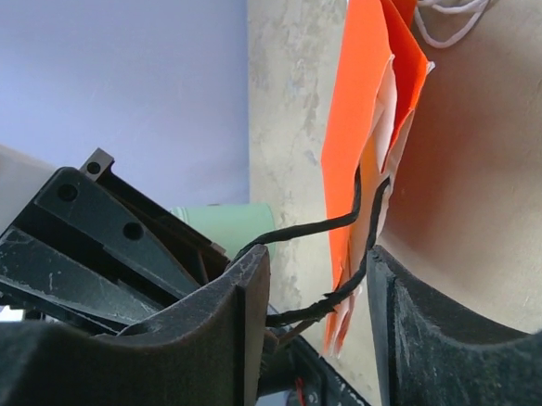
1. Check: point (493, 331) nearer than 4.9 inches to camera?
Yes
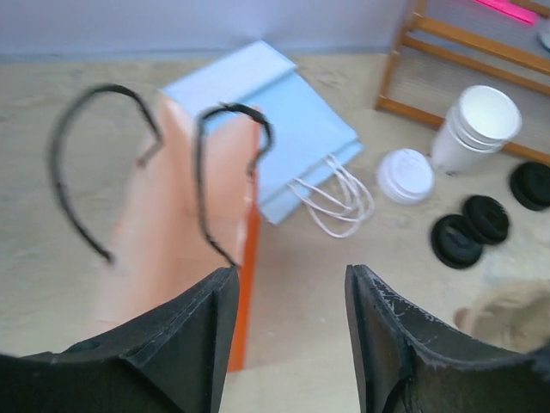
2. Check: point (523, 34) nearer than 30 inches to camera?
Yes
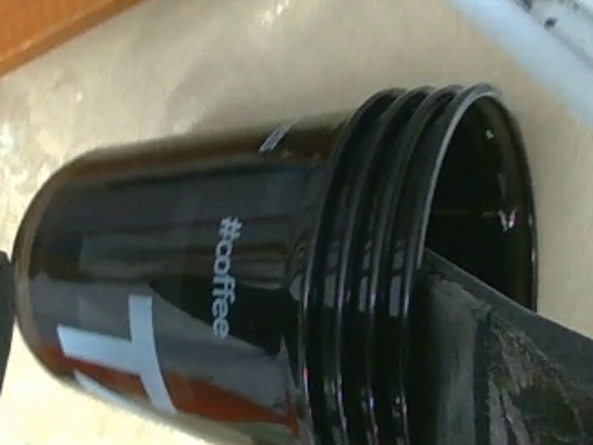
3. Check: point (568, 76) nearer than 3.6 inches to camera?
No
